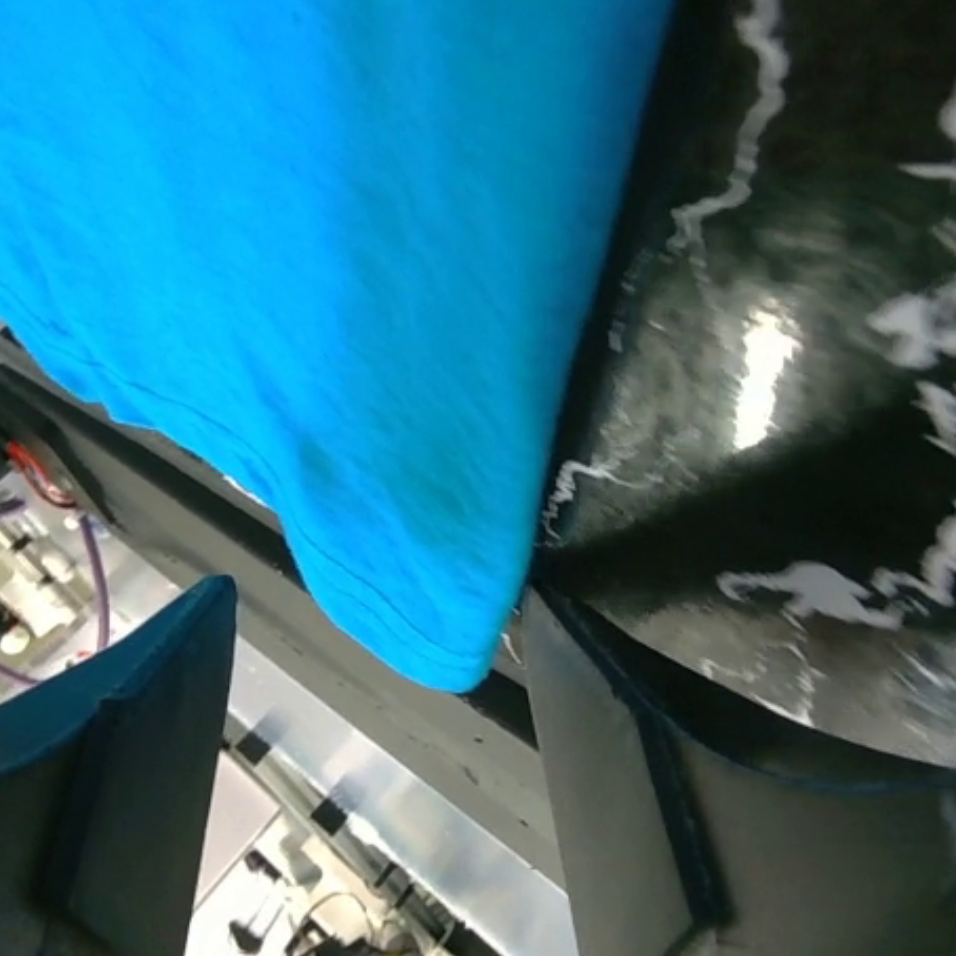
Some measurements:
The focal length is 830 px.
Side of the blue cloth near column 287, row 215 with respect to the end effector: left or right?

For the blue cloth near column 287, row 215, it's left.

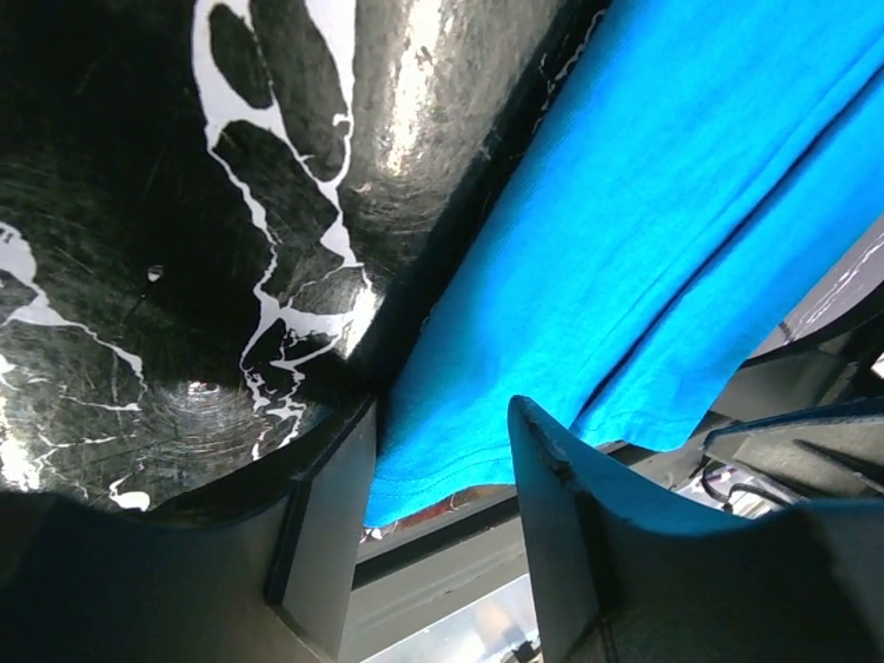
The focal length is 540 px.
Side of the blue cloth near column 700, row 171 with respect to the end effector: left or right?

For the blue cloth near column 700, row 171, it's right.

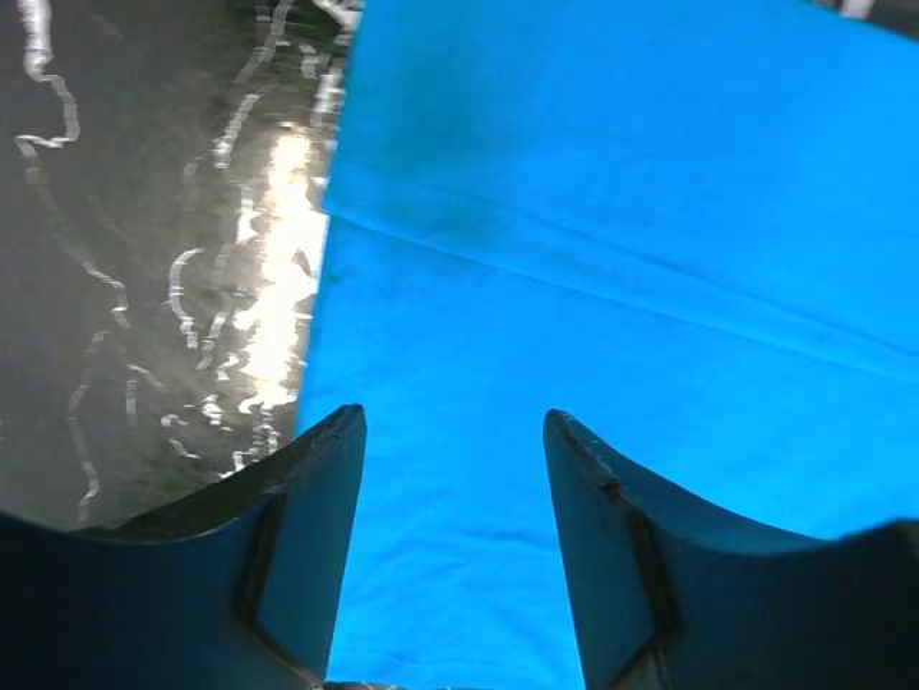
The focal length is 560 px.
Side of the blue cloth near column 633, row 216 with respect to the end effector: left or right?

For the blue cloth near column 633, row 216, it's right.

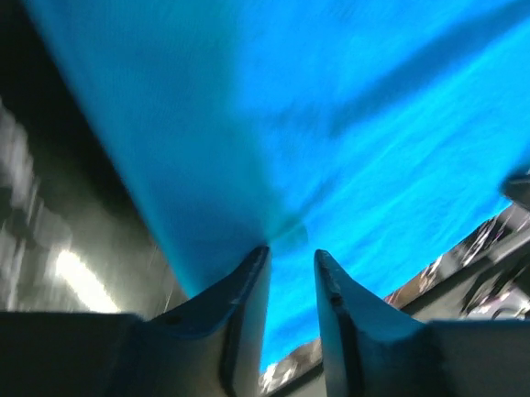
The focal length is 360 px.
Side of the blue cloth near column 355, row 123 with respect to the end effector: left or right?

For the blue cloth near column 355, row 123, it's right.

